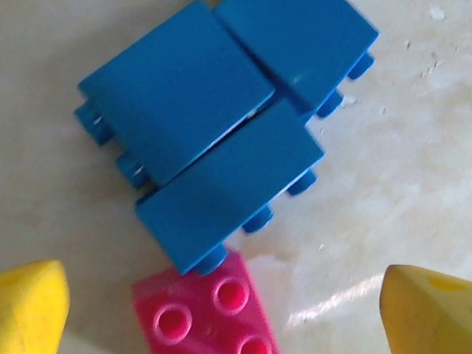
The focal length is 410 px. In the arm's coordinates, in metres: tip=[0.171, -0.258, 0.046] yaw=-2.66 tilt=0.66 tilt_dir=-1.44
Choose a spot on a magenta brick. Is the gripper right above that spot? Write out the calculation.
Magenta brick: at (204, 324)
Spot straight below the gripper: (213, 275)
Offset right in the image ≈ -0.001 m
Offset up in the image ≈ -0.013 m
Image right, in the arm's axes = (cos(yaw), sin(yaw)) = (cos(-2.66), sin(-2.66)) = (-0.886, -0.463)
Image up, in the arm's axes = (-sin(yaw), cos(yaw)) = (0.463, -0.886)
Move = offset right × image right + offset up × image up = -0.001 × (-0.886, -0.463) + (-0.013) × (0.463, -0.886) = (-0.005, 0.012) m
New position = tip + move = (0.171, -0.258) + (-0.005, 0.012) = (0.166, -0.246) m
Distance to move = √((-0.005)² + 0.012²) = 0.013 m
Lined up (within 0.02 m)? 0.013 < 0.02, so yes
